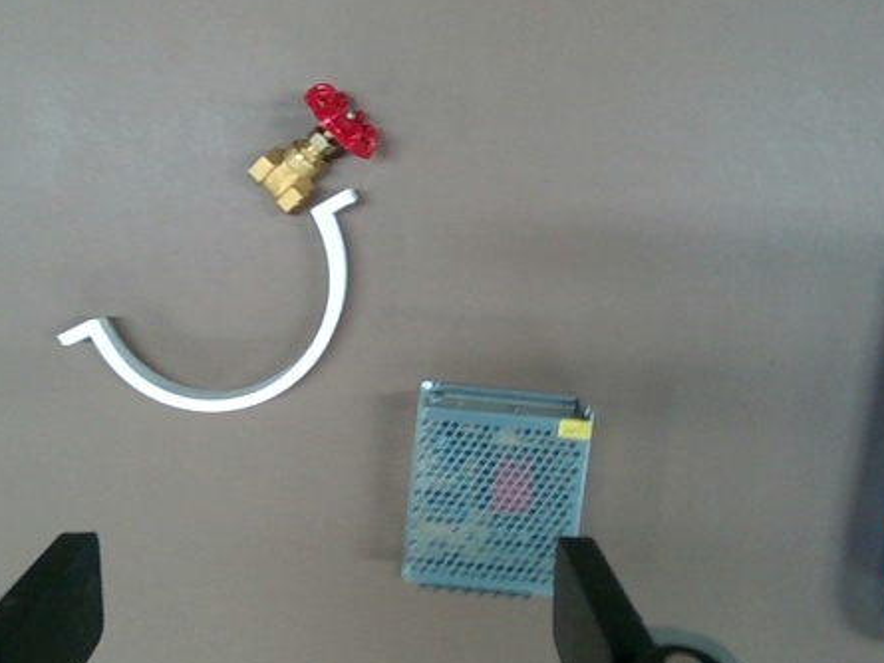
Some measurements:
Suppose two copies of the red-handled brass valve located at (287, 169) slid sideways at the same speed in opposite directions. Which way, right or left, is the one that exits the photo first going? left
If paint floods the photo upward from the bottom, does the white curved clip located at (159, 388) stay clear of it longer than the red-handled brass valve located at (287, 169)? no
If the picture were flipped upside down, would the red-handled brass valve located at (287, 169) be below the white curved clip located at (159, 388)? yes
